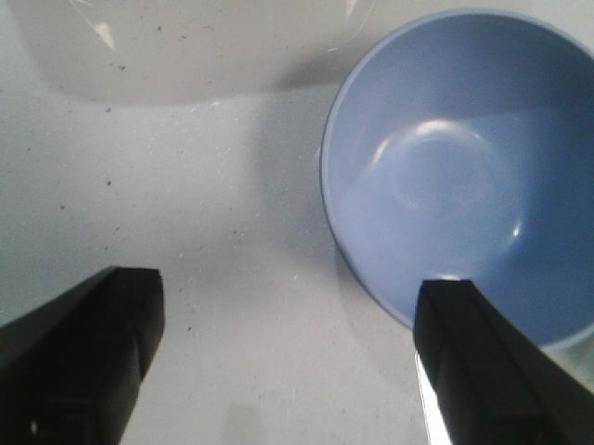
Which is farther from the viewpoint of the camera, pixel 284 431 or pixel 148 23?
pixel 148 23

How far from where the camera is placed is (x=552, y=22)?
0.260 metres

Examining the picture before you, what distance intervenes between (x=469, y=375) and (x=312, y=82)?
19.1 centimetres

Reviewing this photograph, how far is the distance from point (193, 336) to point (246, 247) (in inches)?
1.90

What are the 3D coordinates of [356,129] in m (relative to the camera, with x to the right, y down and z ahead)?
(0.028, -0.034, 0.212)

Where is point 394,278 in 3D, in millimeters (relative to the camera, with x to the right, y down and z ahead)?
(48, 38, 227)

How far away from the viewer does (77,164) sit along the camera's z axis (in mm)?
227

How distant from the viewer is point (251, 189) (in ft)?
0.758

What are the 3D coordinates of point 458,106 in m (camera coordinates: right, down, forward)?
(0.082, -0.049, 0.235)

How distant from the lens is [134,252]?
22.2cm

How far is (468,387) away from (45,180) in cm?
21.6

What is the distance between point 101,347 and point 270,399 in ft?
0.498

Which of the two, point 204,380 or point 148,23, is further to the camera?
point 148,23

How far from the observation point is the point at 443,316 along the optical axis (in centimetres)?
9.3

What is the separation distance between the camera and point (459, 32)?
0.655 ft

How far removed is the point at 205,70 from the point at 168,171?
5.7 centimetres

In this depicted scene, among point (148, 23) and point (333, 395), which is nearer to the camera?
point (333, 395)

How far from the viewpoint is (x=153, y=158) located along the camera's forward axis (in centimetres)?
23.0

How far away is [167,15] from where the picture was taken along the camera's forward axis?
24.5cm

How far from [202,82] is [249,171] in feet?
0.176

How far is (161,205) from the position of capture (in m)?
0.226
